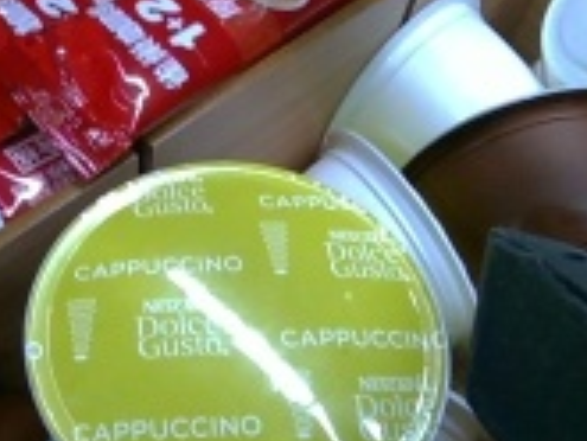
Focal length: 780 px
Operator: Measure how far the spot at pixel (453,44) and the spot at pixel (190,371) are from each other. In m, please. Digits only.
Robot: 0.100
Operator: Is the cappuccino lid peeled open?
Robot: No, it's sealed.
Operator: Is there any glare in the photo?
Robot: Yes, a bright streak of light reflects off the shiny green lid.
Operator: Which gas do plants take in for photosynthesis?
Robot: Carbon dioxide.
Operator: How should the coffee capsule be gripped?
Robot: Gently by its rim, without piercing the foil.
